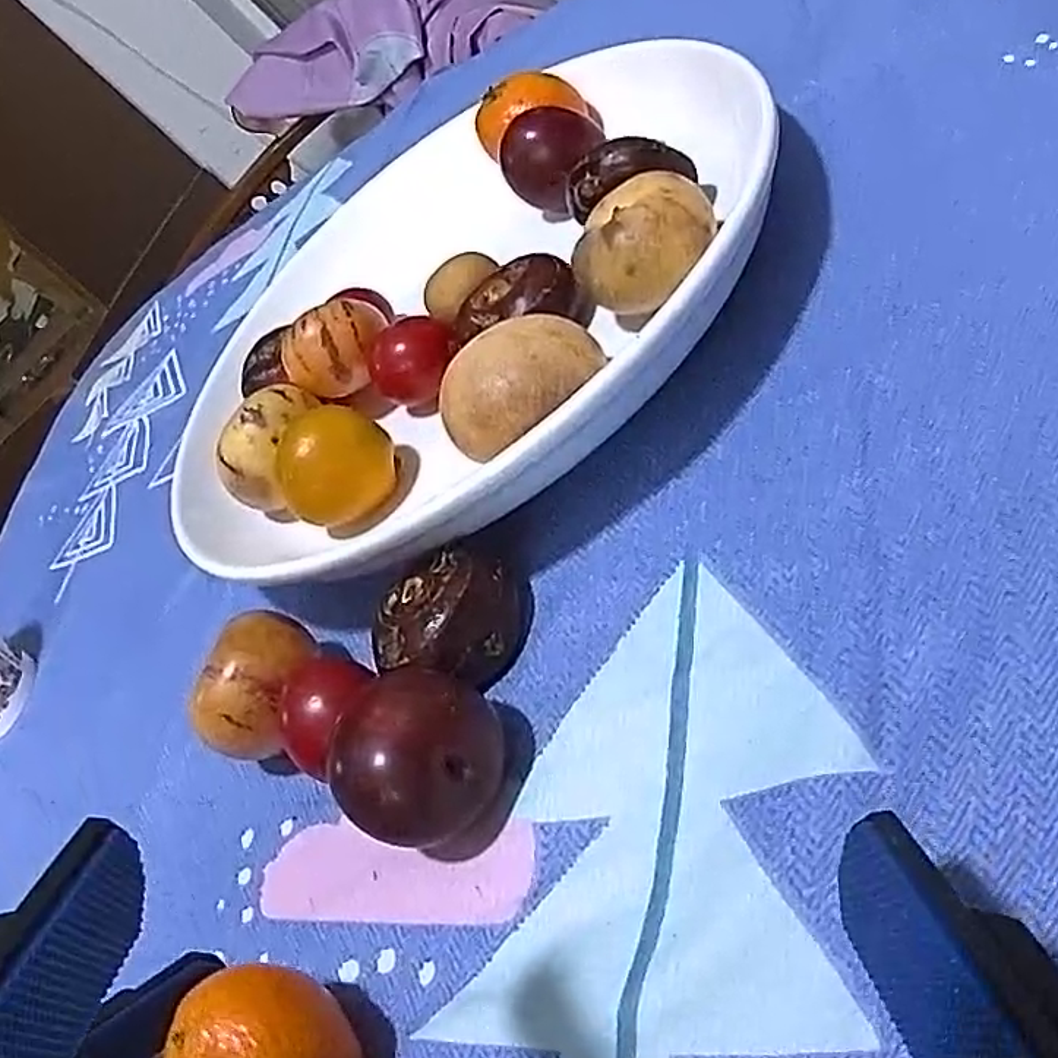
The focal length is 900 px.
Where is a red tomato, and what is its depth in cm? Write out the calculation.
Pixel: (322, 689)
Endpoints: (290, 758), (342, 655)
Span in pixels = √((342 − 290)² + (758 − 655)²) = 115 px
Real span ≈ 3.0 cm
Distance from the camera = focal length × real span ÷ span in pixels = 900 × 3.0 ÷ 115 = 23.5 cm
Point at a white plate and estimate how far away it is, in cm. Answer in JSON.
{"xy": [444, 201], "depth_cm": 37.9}
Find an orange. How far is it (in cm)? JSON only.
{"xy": [256, 1039], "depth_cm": 16.2}
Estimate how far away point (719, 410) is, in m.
0.227
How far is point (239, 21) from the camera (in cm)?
125.2
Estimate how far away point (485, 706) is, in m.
0.195
